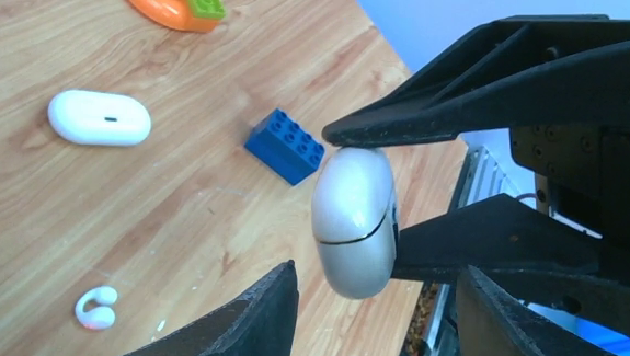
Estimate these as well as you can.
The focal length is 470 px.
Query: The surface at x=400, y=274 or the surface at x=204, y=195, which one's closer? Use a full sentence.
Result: Looking at the surface at x=204, y=195 and the surface at x=400, y=274, the camera sits closer to the surface at x=400, y=274.
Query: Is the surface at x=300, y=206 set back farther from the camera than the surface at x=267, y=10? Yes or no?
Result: No.
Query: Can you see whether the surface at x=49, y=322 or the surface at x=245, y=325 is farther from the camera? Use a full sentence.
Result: Of the surface at x=49, y=322 and the surface at x=245, y=325, the more remote from the camera is the surface at x=49, y=322.
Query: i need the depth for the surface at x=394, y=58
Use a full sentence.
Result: The camera sees the surface at x=394, y=58 at a depth of 0.768 m.
